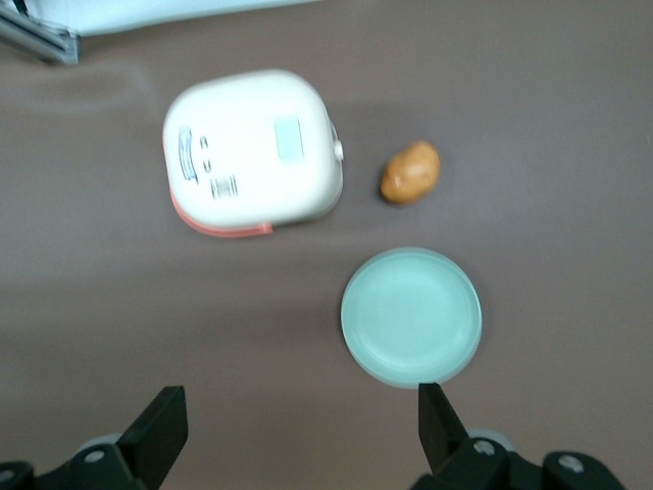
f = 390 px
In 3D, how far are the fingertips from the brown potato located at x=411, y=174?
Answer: 40.9 centimeters.
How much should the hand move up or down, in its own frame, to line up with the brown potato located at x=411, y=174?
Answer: Up by 10.0 centimeters.
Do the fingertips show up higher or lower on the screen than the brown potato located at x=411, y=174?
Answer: Lower.
